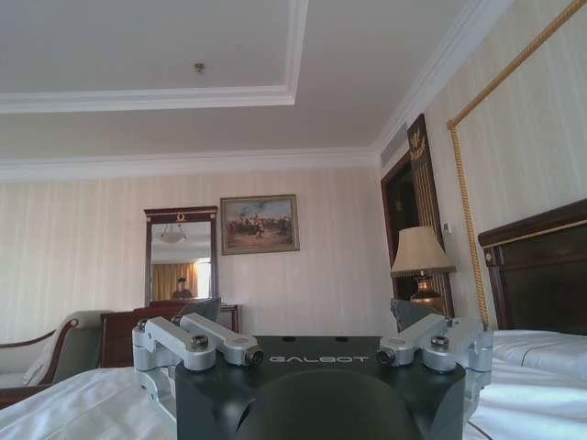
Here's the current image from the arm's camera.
Question: For this image, determine the depth of point column 49, row 329.
Answer: 340 cm.

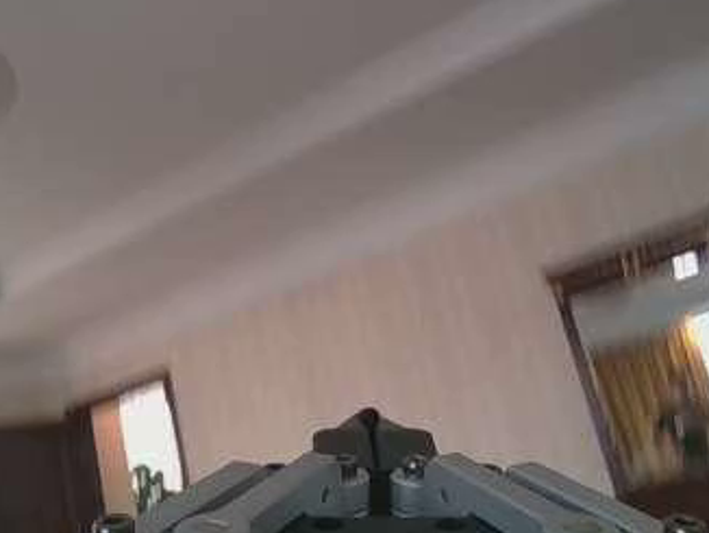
Question: For this image, determine the depth of point column 377, row 62.
Answer: 302 cm.

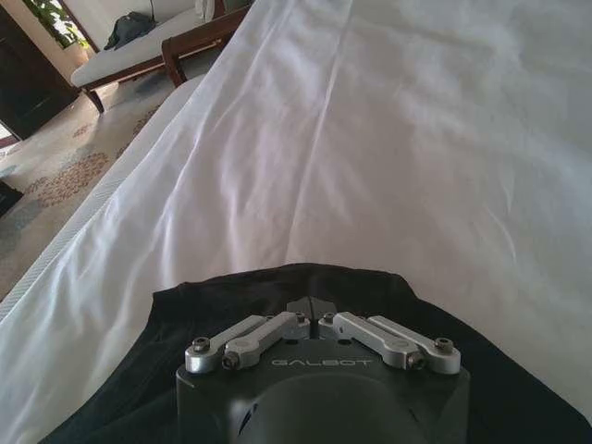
Question: For this image, determine the depth of point column 36, row 350.
Answer: 35 cm.

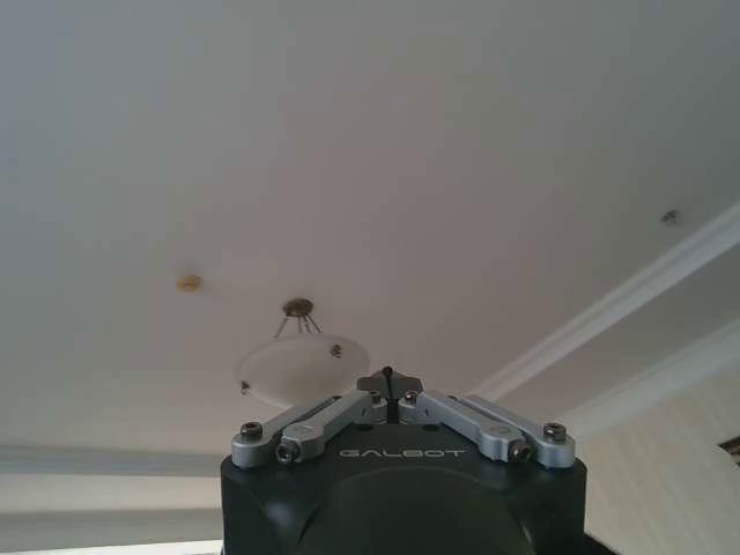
Question: For this image, determine the depth of point column 245, row 20.
Answer: 109 cm.

